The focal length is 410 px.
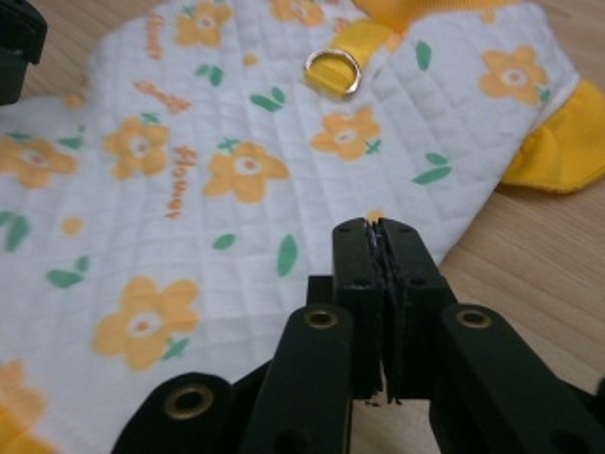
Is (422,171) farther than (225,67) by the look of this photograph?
No

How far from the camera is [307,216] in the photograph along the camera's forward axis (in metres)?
0.143

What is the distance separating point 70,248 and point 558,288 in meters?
0.167

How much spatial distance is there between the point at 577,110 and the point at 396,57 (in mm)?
77

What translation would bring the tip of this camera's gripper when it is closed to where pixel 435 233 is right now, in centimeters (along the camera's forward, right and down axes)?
(2.1, 2.6, -0.4)

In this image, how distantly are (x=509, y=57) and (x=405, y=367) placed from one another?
142 millimetres

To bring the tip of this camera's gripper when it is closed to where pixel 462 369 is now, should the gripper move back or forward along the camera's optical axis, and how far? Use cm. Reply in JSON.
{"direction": "back", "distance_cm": 5.2}

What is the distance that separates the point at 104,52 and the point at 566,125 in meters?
0.206

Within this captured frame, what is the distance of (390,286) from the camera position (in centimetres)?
8.0

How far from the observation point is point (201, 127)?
6.74 inches

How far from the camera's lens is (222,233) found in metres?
0.145

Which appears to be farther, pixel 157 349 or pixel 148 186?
pixel 148 186

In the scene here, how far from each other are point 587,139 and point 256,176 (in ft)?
0.428

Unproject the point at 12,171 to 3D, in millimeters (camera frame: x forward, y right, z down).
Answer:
(165, -110, -21)

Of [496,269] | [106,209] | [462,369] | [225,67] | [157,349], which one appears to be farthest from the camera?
[225,67]

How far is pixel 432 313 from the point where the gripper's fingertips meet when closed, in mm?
41

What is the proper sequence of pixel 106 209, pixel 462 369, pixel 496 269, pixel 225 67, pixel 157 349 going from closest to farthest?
pixel 462 369
pixel 157 349
pixel 496 269
pixel 106 209
pixel 225 67

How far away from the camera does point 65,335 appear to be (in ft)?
0.430

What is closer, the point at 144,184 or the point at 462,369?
the point at 462,369

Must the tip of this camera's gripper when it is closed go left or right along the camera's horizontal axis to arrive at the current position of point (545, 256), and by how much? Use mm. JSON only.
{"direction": "right", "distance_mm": 66}

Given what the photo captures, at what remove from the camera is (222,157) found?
16.2 centimetres

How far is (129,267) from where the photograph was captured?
14.1cm

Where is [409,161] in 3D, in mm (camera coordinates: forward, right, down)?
(152, 40, -25)

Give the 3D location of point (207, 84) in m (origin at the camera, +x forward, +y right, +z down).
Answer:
(0.184, -0.042, -0.063)

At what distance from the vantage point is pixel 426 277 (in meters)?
0.074

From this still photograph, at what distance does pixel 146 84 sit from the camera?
0.603 ft

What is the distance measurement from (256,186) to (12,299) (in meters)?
0.087
